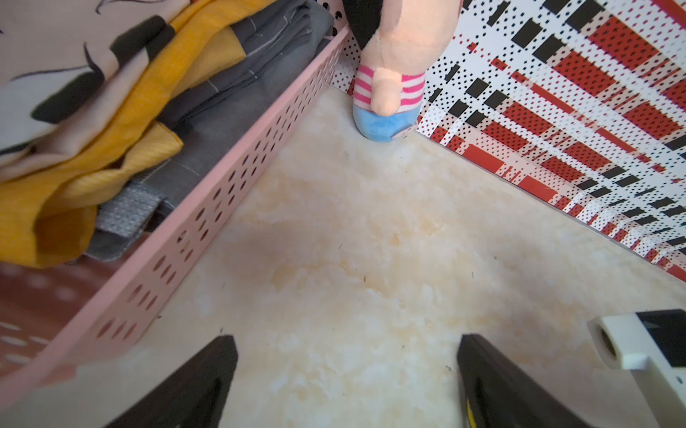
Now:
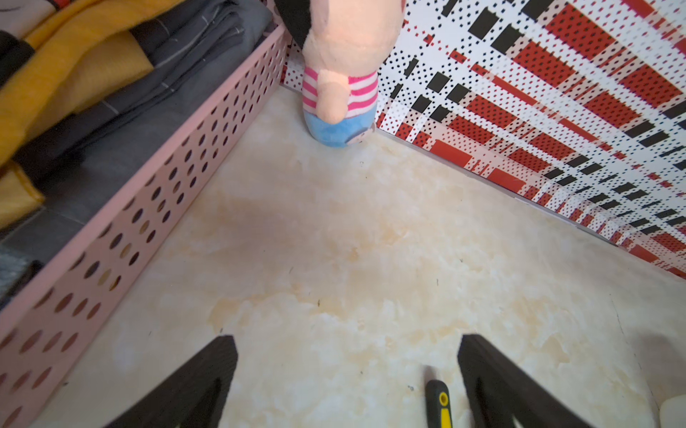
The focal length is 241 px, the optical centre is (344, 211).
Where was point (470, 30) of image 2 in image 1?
[513, 39]
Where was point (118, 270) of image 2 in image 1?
[208, 223]
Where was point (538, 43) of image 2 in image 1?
[580, 53]
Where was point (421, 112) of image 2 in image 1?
[457, 117]
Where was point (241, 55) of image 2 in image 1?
[309, 51]
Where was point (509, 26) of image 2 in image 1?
[552, 36]
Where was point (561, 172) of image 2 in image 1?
[594, 183]
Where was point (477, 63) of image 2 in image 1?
[517, 71]
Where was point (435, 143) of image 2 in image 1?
[468, 147]
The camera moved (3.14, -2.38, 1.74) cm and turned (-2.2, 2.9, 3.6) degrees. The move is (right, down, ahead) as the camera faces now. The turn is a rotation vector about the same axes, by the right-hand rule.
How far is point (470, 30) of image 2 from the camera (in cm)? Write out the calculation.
Same point in image 1: (513, 39)
Lens distortion: small, but non-square pixels can throw off triangulation
Estimated depth ≈ 25.5 cm
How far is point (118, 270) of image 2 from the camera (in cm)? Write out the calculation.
Same point in image 1: (208, 223)
Lens distortion: small
With the camera's turn undone = (208, 223) rotated by (2.2, -2.9, -3.6) degrees = (192, 223)
Disparity in x = 192 − 118 = 74 px
Pixels from centre = 192 − 344 = -152 px
Depth = (focal length × move right − pixels from centre × move ahead) ÷ disparity = (241 × 3.14 − (-152) × 1.74) ÷ 74 = (756.74 − (-264.48)) ÷ 74 = 1021.22 ÷ 74 = 13.8 cm
